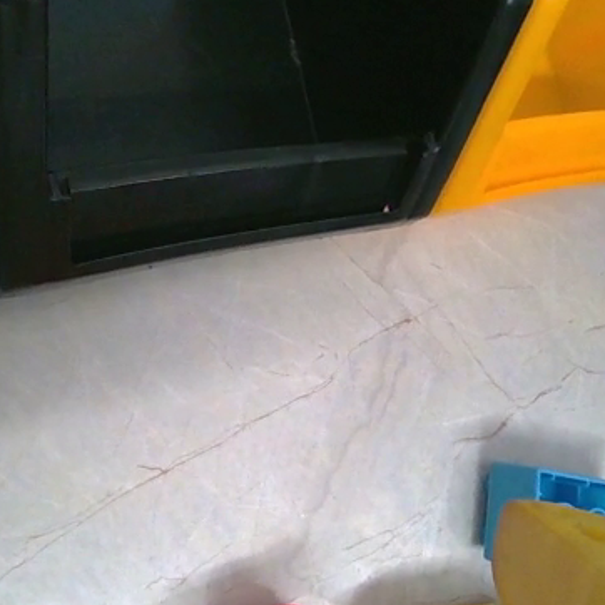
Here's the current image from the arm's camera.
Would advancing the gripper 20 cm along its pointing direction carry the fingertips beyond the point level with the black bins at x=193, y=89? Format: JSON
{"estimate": true}

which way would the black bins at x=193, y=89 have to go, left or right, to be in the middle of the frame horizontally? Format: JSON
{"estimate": "right"}

